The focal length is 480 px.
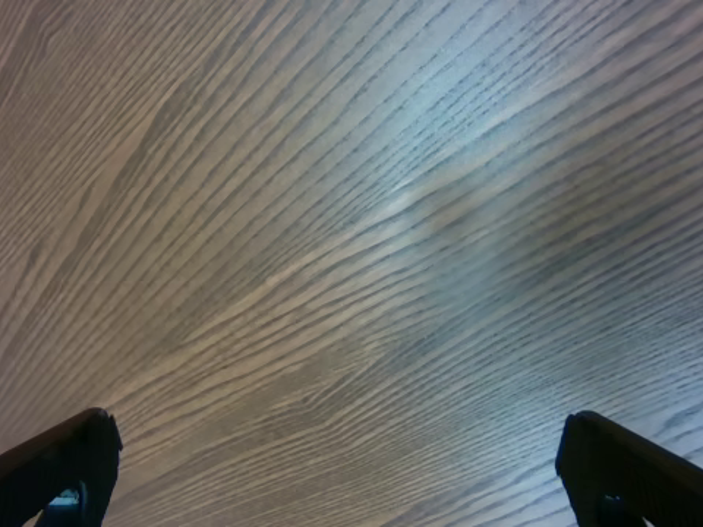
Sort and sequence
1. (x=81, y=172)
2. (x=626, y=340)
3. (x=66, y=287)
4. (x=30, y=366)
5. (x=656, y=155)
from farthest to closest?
(x=30, y=366) > (x=66, y=287) > (x=81, y=172) > (x=626, y=340) > (x=656, y=155)

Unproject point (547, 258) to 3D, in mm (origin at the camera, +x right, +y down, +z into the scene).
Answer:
(93, -2, 229)

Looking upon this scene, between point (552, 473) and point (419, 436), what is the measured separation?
0.237 ft

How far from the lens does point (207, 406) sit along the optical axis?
323mm

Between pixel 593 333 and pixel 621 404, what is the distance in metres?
0.040

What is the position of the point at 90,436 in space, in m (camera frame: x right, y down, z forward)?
(-0.047, 0.031, 0.084)

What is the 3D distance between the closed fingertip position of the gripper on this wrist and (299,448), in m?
0.231

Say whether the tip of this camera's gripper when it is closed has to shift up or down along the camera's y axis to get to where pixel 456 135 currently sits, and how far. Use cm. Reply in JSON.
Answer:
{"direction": "up", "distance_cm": 9.6}

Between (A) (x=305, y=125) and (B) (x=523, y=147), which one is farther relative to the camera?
(A) (x=305, y=125)

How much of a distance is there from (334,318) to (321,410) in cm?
6.3

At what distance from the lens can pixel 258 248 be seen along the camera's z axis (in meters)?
0.279

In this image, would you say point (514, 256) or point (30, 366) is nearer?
point (514, 256)

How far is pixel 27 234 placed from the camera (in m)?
0.337

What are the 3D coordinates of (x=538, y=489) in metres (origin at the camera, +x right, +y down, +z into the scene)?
(0.102, 0.124, 0.261)

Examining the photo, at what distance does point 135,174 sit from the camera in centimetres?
29.3

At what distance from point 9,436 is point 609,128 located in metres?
0.506

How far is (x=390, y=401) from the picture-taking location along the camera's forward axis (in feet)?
0.908

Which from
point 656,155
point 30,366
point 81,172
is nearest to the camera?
point 656,155

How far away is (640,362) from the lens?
0.748ft

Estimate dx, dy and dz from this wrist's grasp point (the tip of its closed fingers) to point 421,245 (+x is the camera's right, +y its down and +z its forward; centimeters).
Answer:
(3.9, -4.4, 15.3)

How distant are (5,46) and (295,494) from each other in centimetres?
35.2

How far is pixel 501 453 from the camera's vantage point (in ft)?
0.863

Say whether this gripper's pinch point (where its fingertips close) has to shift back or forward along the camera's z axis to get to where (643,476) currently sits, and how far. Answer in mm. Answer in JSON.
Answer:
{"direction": "back", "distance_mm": 23}

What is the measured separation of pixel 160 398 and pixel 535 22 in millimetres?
323

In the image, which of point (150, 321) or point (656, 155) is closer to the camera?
point (656, 155)

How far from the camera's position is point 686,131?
0.654ft

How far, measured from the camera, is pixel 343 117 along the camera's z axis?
0.798 ft
